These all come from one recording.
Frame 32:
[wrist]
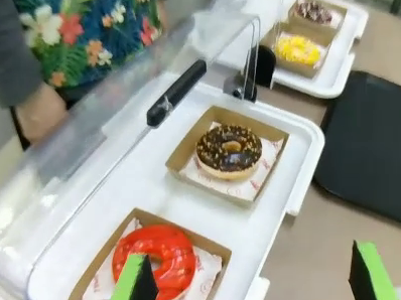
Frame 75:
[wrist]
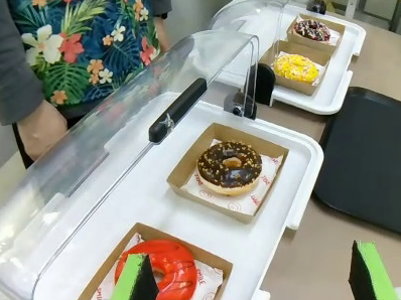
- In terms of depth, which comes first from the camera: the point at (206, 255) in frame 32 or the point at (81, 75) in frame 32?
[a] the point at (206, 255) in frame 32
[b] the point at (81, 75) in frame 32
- [a] the point at (206, 255) in frame 32
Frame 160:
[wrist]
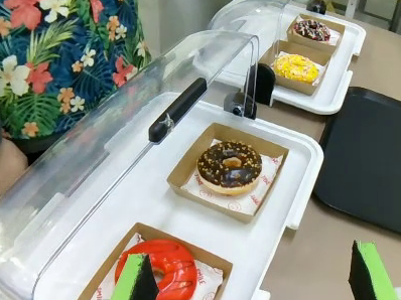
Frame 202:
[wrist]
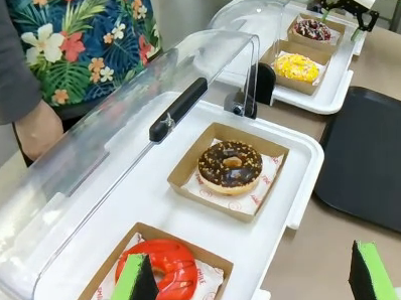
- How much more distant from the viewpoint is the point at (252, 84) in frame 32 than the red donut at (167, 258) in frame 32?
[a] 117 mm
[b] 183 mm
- [b] 183 mm
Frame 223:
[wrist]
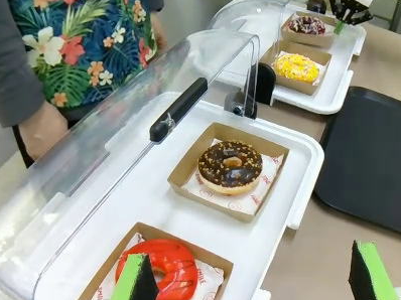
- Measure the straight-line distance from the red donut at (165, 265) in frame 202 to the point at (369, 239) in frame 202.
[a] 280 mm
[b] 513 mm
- [a] 280 mm
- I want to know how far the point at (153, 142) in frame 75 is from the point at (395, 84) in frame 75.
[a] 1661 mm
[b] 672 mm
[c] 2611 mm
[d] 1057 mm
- [b] 672 mm
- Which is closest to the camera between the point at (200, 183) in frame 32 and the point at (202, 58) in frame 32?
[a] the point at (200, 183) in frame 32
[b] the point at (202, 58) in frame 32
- [b] the point at (202, 58) in frame 32
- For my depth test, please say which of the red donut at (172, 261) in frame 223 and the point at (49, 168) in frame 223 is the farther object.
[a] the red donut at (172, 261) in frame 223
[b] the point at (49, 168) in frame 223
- [a] the red donut at (172, 261) in frame 223
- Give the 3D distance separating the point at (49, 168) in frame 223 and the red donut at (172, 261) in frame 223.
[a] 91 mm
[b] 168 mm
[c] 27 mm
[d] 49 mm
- [b] 168 mm
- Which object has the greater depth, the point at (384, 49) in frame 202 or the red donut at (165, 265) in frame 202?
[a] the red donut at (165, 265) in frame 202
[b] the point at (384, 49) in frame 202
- [b] the point at (384, 49) in frame 202
